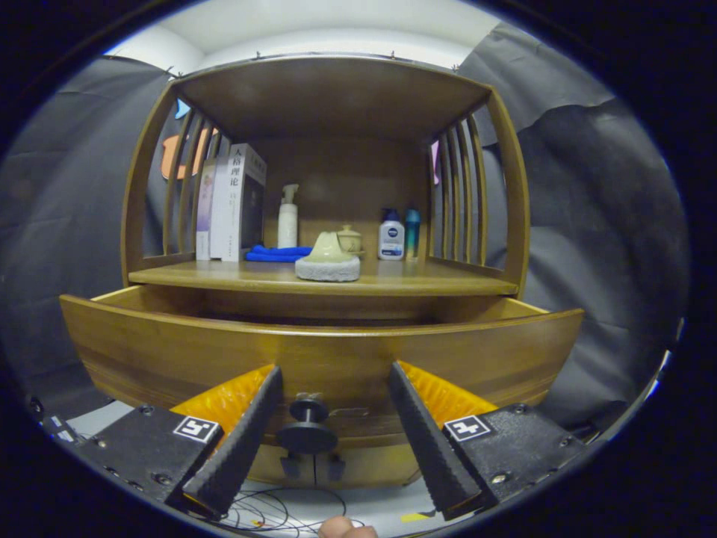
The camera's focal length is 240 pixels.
Which is closer to the camera if you compare the spot at column 249, row 385 and the blue cloth at column 275, row 253?
A) the spot at column 249, row 385 B) the blue cloth at column 275, row 253
A) the spot at column 249, row 385

The cabinet at column 330, row 187 is how far from the camera?
A) 1283 mm B) 385 mm C) 859 mm D) 575 mm
D) 575 mm

What's the z-distance of the white pump bottle at column 287, row 219 from the camera?
A) 526 mm B) 332 mm C) 209 mm
A) 526 mm

Based on this photo, what's the distance between the drawer at column 166, row 350 and the slim teal bottle at column 412, row 233?
A) 267 mm B) 575 mm C) 2672 mm D) 1240 mm
B) 575 mm

Please tell me the depth of the tool stand upright books at column 229, row 203 as seen from the camera.
A) 135 mm B) 391 mm C) 230 mm
B) 391 mm

Now find how far the small lidded jar at column 349, row 238 is from the cabinet at column 330, row 187.
A) 180 mm B) 280 mm
A) 180 mm

